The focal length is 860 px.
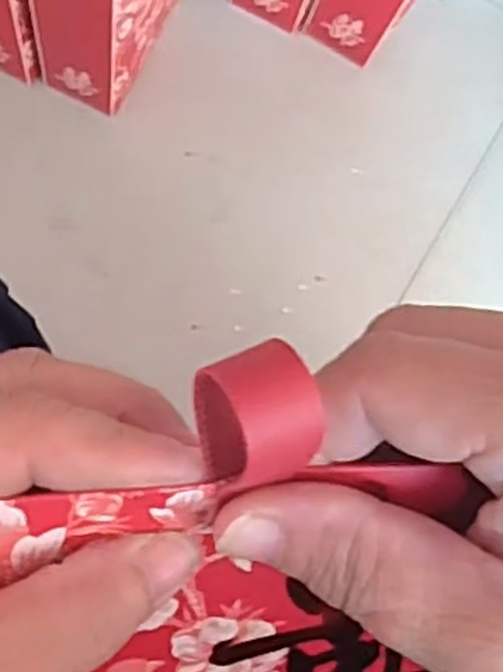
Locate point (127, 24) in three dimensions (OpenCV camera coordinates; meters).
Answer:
(-0.092, -0.229, 0.638)

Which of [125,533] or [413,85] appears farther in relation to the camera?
[413,85]

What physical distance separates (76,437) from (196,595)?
0.181 ft

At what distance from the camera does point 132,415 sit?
7.14 inches

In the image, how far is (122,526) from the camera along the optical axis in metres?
0.173

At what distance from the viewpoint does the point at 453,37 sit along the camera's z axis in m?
0.835

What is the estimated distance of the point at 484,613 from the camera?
0.159 m

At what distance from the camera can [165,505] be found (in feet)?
0.565

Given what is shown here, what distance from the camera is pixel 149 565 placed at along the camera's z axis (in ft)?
0.569

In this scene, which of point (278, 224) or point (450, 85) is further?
point (450, 85)

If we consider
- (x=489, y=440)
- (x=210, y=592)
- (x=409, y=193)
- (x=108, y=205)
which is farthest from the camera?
(x=409, y=193)

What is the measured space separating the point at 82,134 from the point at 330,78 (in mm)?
255

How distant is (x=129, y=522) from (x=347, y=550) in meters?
0.043

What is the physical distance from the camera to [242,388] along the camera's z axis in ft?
0.476

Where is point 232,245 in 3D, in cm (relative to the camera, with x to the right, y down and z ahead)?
(-1.7, -7.7, 73.8)

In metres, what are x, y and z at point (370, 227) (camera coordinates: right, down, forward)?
(0.104, -0.096, 0.778)

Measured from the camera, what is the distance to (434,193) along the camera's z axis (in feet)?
2.672

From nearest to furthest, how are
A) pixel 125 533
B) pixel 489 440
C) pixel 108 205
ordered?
pixel 489 440, pixel 125 533, pixel 108 205

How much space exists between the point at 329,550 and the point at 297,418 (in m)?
0.033

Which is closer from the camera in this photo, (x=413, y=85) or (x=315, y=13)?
(x=315, y=13)

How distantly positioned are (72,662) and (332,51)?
2.408 feet

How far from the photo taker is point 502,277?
811 millimetres

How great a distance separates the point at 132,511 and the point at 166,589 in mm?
19
